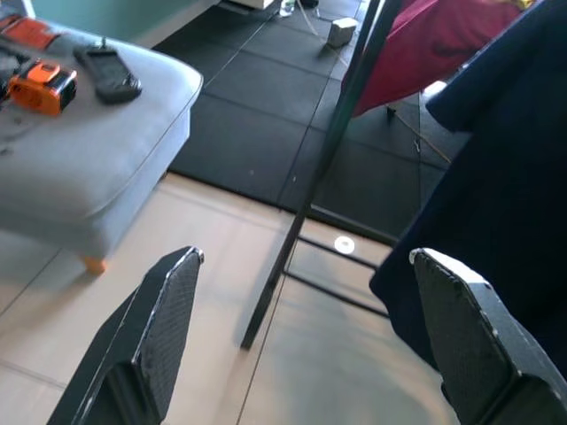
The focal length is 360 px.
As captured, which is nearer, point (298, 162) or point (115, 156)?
point (115, 156)

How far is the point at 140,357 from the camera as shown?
68 millimetres

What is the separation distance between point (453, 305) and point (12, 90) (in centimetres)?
76.0

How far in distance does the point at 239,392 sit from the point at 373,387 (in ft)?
0.967

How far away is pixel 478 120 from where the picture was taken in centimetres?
48.1

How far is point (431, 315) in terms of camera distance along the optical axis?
98mm

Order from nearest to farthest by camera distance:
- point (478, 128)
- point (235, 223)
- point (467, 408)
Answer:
point (467, 408) → point (478, 128) → point (235, 223)

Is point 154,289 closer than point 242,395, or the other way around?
point 154,289

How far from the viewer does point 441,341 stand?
3.52 inches

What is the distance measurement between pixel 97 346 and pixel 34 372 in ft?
2.629

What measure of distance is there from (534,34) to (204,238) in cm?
78.9

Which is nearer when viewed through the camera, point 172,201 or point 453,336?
point 453,336

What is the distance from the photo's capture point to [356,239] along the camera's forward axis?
1056 mm

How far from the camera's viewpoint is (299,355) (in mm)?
799

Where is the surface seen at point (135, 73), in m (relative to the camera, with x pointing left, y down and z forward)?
(0.334, -0.304, 0.791)

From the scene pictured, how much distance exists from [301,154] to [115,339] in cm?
120.1

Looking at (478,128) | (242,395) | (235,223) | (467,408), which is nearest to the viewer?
(467,408)

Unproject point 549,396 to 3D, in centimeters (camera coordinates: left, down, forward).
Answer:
(-4.6, 3.3, 6.2)

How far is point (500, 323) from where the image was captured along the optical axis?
73mm

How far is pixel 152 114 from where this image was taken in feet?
2.392

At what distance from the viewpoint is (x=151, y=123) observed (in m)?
0.715

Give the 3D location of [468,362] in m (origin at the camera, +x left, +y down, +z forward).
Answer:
(-0.040, 0.033, 0.077)

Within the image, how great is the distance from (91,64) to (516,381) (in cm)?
86.4
